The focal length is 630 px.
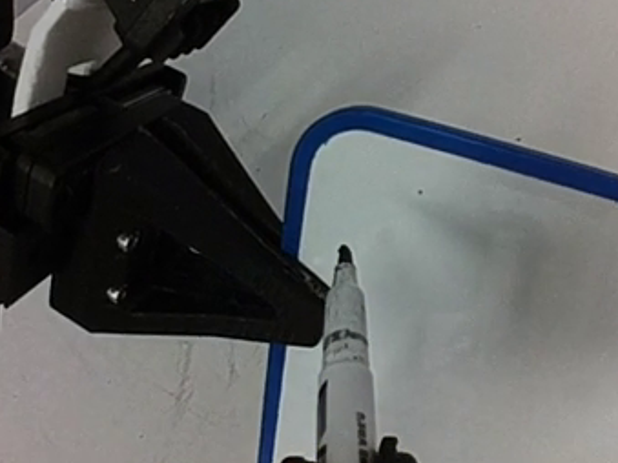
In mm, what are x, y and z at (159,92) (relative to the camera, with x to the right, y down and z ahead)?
(-55, -50, 219)

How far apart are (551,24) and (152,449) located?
15.59 inches

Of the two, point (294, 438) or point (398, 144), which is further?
point (294, 438)

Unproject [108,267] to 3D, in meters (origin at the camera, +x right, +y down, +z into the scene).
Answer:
(-0.060, 0.011, 0.182)

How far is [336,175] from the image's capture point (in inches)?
6.76

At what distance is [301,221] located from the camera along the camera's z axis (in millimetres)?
182

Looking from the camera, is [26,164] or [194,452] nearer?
[26,164]

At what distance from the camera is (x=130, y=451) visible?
32.0cm

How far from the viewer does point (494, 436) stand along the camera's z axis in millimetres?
188

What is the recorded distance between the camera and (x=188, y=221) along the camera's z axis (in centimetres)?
17.2

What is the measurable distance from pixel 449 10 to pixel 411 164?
33.5 centimetres

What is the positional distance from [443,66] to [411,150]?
28.7 cm

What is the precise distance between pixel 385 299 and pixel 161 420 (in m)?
0.20

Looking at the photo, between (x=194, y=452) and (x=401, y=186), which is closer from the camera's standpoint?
(x=401, y=186)

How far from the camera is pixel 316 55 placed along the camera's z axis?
0.44 metres

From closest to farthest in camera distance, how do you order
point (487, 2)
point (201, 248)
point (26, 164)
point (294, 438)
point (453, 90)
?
point (26, 164)
point (201, 248)
point (294, 438)
point (453, 90)
point (487, 2)

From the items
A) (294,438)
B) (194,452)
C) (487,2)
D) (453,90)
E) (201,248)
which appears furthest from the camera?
(487,2)

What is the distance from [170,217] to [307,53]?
0.994 feet

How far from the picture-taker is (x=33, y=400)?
0.34 meters

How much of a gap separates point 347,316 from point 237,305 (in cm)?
7.9

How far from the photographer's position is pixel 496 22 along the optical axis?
43.6cm

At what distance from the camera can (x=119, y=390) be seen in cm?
33.8

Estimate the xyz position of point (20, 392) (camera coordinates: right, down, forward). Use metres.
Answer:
(-0.172, 0.099, 0.343)
